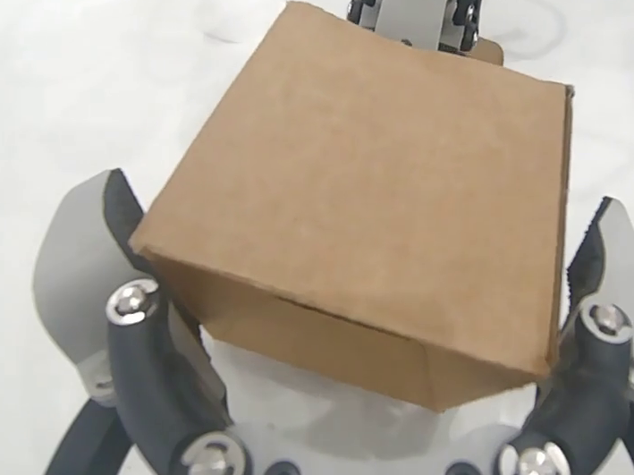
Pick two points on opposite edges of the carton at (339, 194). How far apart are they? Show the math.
Real span ~ 8.1 cm
Endpoints: (189, 147), (562, 265)
Span in pixels = sqrt((562 - 189)**2 + (265 - 147)**2) = 391 px
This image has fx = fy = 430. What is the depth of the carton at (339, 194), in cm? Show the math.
Depth = focal length * real span / span in pixels = 430 * 8.1 / 391 = 8.9 cm
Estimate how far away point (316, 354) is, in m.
0.106
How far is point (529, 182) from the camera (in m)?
0.096
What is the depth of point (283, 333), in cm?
9.7
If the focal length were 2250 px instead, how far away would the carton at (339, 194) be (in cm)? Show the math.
Depth = focal length * real span / span in pixels = 2250 * 8.1 / 391 = 46.6 cm
